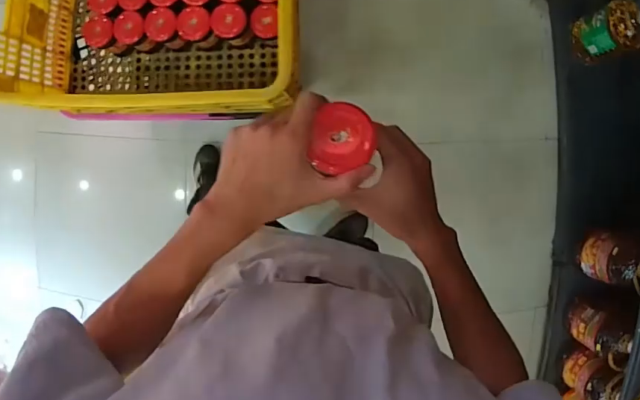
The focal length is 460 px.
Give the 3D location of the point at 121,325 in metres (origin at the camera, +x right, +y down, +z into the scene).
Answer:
(-0.172, 0.123, 0.378)

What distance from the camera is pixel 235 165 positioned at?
1.289 feet

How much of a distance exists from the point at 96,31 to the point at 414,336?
77.1 cm

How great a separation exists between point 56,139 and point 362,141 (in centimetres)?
144.0

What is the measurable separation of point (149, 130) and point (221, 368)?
4.338ft

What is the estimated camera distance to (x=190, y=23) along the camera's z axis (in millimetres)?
767

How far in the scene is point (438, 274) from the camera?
17.83 inches

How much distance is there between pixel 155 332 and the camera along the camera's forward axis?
40.2 cm

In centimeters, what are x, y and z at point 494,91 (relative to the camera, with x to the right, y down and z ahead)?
(57.0, -32.2, 138.4)

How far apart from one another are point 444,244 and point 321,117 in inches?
7.31

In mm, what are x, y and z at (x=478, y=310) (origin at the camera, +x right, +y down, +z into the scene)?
(163, 124, 455)

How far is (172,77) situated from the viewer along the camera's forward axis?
2.985ft

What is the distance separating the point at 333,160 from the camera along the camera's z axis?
404mm

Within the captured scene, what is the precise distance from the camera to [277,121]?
39.2 centimetres

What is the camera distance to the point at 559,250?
133.0 cm

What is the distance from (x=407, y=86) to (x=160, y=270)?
121.6 cm

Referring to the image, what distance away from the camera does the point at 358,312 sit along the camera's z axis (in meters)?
0.40

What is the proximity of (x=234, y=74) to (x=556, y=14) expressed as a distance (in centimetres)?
109.7
